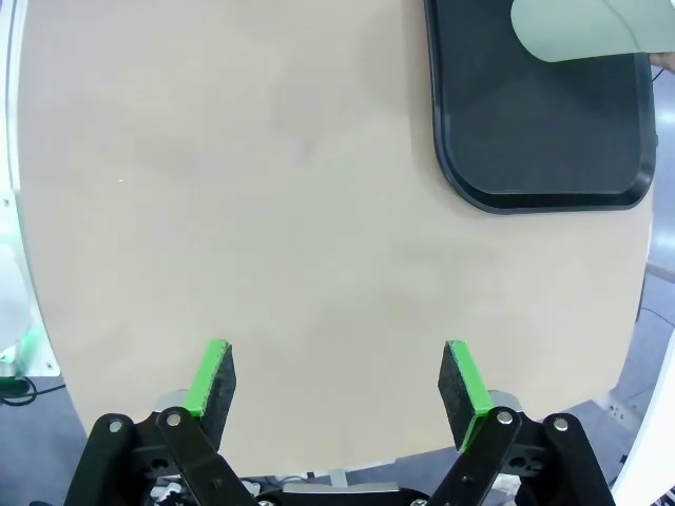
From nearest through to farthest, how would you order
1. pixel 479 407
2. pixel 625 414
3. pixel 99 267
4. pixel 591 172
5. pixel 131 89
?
pixel 479 407, pixel 131 89, pixel 99 267, pixel 591 172, pixel 625 414

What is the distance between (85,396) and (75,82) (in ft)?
0.883

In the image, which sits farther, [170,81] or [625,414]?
[625,414]

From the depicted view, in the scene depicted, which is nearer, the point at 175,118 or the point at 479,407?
the point at 479,407

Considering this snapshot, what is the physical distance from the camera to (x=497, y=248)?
0.985 ft

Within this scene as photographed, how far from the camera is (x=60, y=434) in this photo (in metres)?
1.223

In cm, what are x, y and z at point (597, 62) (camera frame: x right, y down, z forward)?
(24.2, -18.6, 26.2)

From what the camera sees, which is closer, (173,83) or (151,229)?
(173,83)

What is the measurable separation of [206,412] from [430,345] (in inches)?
9.76

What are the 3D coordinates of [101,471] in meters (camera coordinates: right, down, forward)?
(-0.056, 0.050, 0.068)

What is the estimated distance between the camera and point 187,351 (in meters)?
0.284

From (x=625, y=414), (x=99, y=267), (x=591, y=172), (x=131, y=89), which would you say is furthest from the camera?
(x=625, y=414)

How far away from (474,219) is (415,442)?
22.3 centimetres

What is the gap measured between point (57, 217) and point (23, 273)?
0.159m

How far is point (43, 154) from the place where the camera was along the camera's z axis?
8.85 inches

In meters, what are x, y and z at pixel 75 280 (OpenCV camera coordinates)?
(-0.211, 0.015, 0.254)

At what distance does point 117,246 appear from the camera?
0.834 feet

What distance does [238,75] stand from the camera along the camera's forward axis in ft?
0.778

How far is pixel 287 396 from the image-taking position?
1.013 ft

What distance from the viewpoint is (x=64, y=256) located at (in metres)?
0.248

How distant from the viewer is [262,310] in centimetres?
28.4

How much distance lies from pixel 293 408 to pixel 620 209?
0.363 m

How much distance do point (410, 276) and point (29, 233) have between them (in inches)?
12.46
